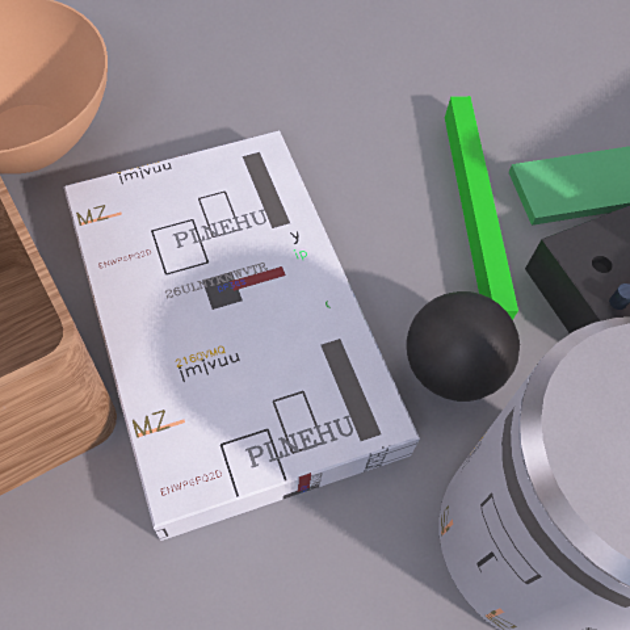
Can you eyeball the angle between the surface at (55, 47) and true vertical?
31°

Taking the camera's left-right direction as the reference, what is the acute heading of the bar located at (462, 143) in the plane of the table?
86°

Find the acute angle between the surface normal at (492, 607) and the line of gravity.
90°

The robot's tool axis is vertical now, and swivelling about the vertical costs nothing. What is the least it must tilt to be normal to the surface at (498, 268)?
0°

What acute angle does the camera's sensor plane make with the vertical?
61°

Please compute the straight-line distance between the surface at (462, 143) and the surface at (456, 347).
5 inches

